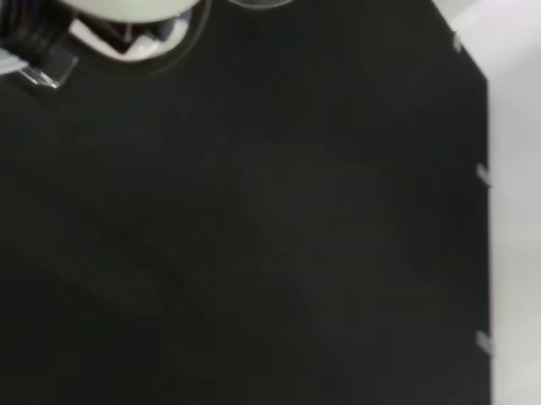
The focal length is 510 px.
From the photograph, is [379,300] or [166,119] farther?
[379,300]

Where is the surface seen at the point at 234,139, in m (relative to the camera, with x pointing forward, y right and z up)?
(0.472, -0.035, 0.059)

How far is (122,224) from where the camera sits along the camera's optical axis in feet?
1.21

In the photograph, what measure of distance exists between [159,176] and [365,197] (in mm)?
277

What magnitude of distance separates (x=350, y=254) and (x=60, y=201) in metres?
0.31

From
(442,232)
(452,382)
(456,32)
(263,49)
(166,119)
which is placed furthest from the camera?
(456,32)

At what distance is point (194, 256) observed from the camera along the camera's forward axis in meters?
0.41

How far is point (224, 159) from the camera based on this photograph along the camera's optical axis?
45.7 centimetres

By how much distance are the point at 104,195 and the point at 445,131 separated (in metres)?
0.59

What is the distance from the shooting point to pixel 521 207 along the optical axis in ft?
2.58

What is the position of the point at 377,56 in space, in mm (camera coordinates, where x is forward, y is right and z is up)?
(708, 142, 202)

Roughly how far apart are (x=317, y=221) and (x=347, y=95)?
0.19m

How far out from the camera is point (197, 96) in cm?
45.3

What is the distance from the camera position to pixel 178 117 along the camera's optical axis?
433 mm

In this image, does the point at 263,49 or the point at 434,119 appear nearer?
the point at 263,49

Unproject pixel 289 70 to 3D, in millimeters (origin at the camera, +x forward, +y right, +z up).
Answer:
(559, 18, 144)

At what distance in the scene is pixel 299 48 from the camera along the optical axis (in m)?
0.58

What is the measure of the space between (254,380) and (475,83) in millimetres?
747

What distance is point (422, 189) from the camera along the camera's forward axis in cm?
69.8

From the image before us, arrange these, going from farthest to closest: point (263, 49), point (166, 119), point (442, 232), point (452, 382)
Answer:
1. point (442, 232)
2. point (452, 382)
3. point (263, 49)
4. point (166, 119)

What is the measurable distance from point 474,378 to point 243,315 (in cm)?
38.2

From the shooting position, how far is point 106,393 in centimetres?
33.2

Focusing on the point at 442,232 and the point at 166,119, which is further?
the point at 442,232
